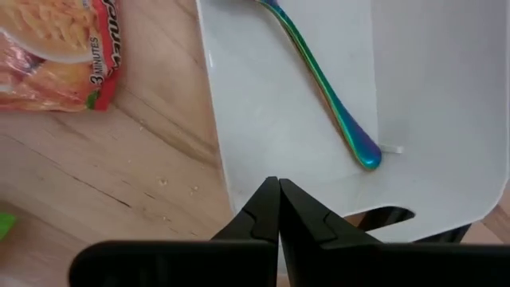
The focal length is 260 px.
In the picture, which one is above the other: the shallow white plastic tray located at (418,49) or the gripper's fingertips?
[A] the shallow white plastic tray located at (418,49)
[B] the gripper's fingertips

A

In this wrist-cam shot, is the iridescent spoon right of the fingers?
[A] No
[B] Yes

B

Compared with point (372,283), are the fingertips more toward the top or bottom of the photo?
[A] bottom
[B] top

B

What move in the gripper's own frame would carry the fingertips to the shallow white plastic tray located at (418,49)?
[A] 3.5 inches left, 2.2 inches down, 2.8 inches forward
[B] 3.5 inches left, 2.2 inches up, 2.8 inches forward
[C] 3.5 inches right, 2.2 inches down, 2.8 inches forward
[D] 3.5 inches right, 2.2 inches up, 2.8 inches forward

D

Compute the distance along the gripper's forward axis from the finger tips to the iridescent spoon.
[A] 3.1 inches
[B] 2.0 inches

A

